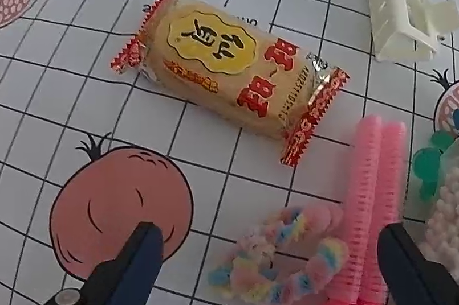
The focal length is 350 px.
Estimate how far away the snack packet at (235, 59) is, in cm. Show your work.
Physical size: about 4.3 cm
Edges: (208, 108), (253, 27)
Size in the image = sqrt((253 - 208)^2 + (108 - 27)^2) = 93 px
Distance from the camera = focal length * physical size / size in the image = 350 * 4.3 / 93 = 16.2 cm
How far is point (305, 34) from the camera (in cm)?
19.0
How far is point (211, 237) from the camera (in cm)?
14.8
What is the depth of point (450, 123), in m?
0.183
